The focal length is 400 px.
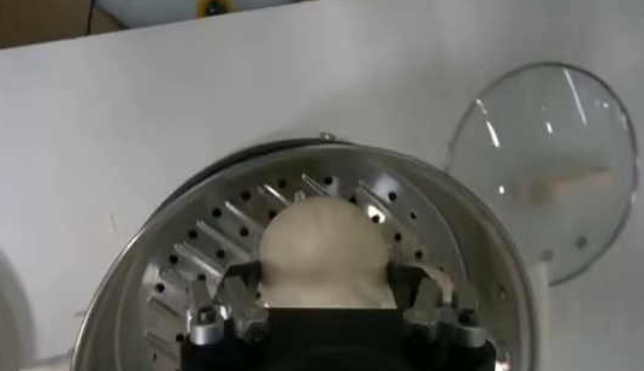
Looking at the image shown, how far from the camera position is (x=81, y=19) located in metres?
0.970

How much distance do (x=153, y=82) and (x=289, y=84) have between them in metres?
0.144

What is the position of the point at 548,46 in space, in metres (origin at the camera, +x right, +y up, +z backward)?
(0.289, 0.178, -0.510)

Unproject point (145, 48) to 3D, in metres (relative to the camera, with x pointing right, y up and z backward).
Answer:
(-0.183, 0.141, -0.394)

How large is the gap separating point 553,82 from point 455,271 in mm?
333

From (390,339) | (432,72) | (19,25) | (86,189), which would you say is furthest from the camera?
(19,25)

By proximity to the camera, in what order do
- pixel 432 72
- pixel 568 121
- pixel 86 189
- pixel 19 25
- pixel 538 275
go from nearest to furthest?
1. pixel 538 275
2. pixel 86 189
3. pixel 432 72
4. pixel 568 121
5. pixel 19 25

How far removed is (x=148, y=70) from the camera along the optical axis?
15.65 inches

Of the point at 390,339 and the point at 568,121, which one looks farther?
the point at 568,121

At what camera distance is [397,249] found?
324 millimetres

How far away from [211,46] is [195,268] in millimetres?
243

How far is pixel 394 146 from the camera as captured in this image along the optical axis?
476 mm

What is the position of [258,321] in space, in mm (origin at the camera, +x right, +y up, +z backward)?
(-24, -51, -148)

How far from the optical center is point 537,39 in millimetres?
505

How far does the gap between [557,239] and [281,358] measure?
515mm

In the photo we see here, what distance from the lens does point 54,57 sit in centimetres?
37.5

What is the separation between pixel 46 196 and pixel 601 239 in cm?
68.4

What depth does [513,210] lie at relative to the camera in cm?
51.7

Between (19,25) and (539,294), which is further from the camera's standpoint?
(19,25)

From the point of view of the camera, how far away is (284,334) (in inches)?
5.92

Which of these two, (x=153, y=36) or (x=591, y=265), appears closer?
(x=153, y=36)

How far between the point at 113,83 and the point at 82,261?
0.615 ft

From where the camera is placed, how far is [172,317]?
0.927 feet
